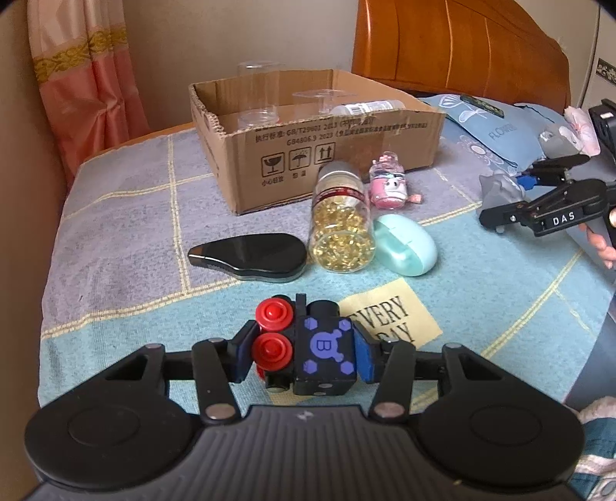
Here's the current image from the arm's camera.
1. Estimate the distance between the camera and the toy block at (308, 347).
Around 0.127 metres
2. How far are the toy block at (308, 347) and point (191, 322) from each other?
Around 0.087 metres
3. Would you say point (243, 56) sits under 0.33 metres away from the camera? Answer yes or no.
No
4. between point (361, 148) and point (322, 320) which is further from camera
Point (361, 148)
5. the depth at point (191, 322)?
Around 0.173 metres
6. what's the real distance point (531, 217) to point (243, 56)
Around 0.922 metres
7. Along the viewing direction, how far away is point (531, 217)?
Around 0.178 metres
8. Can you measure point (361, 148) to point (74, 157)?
Around 0.663 metres
